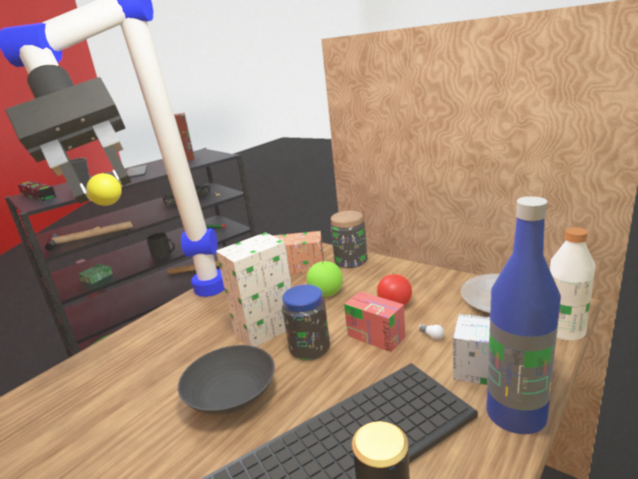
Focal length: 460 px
Query: Depth order question: does the bowl located at (x=226, y=379) come after the spot at pixel (x=20, y=121) going away from the camera?
Result: yes
Query: Range to the bulb located at (x=432, y=331)? I need it in inches. Number only.
Result: 30.4
Query: Measured from the camera, is the spot at pixel (x=558, y=382) farther than the box located at (x=375, y=321)?
Result: no
